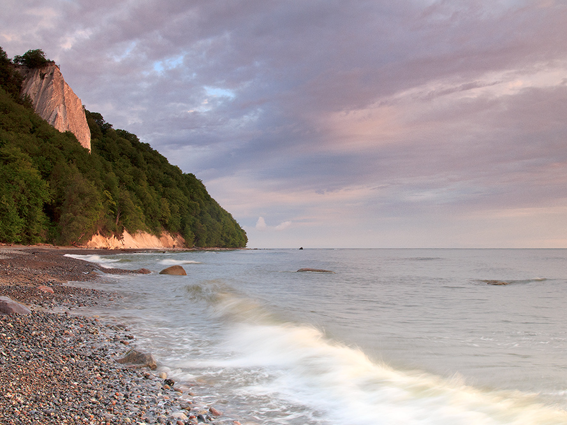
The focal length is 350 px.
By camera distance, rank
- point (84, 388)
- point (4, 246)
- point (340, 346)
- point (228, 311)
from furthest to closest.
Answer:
1. point (4, 246)
2. point (228, 311)
3. point (340, 346)
4. point (84, 388)

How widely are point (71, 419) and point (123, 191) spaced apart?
6611cm

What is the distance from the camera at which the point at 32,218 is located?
126 feet

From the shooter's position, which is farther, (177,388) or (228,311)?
(228,311)

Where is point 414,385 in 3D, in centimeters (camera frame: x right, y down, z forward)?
(196, 261, 542)

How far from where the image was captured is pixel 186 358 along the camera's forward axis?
607cm

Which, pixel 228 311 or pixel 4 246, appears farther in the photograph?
pixel 4 246

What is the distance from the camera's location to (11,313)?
22.2 ft

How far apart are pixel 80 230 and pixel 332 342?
152 ft

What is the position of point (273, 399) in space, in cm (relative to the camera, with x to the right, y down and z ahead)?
(-13, 246, 464)

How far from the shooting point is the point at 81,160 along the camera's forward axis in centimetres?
5448

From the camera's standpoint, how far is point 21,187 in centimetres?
3661

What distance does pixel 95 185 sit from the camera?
55789mm

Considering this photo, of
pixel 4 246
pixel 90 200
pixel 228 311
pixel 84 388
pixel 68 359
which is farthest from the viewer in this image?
pixel 90 200

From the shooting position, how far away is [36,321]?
264 inches

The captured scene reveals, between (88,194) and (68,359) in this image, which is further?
(88,194)

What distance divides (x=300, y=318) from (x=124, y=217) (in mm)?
59733

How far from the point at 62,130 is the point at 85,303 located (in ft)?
207

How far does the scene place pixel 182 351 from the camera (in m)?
6.48

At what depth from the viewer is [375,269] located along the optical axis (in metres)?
35.9

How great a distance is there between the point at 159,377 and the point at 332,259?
61.0 m

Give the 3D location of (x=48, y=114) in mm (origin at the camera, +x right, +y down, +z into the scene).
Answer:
(-40968, -17080, 60054)

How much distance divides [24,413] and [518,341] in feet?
29.1
